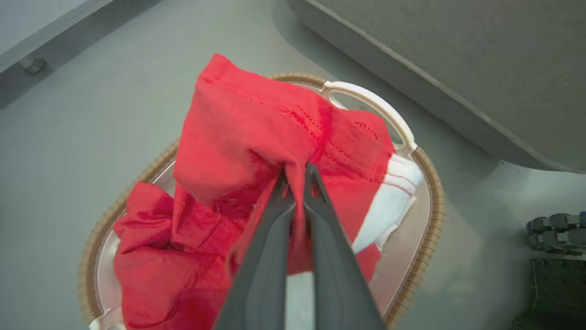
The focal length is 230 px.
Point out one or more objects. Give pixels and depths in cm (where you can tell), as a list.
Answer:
- white panel (386, 201)
- large grey woven-fabric sofa (458, 59): 26.0 cm
- grey floor (69, 114): 36.3 cm

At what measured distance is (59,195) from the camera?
0.32m

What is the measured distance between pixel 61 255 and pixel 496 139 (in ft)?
2.10

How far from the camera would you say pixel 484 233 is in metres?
0.36

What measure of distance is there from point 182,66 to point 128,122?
0.14 m

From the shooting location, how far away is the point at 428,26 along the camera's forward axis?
25.5 cm

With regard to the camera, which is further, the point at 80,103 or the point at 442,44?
the point at 80,103

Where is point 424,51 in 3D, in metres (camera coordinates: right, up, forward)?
(0.167, 0.135, 0.280)

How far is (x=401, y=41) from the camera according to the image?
291 mm

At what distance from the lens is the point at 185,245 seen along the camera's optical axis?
0.19 metres

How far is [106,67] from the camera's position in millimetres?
400

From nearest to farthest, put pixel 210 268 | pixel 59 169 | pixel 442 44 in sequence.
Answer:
pixel 210 268, pixel 442 44, pixel 59 169

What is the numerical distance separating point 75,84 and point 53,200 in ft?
0.69

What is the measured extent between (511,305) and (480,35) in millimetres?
402

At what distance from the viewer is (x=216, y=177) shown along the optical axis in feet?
0.38

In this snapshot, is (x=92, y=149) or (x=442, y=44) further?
(x=92, y=149)

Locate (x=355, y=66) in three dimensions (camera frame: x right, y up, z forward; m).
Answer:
(0.121, 0.178, 0.437)

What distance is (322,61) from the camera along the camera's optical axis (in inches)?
17.26
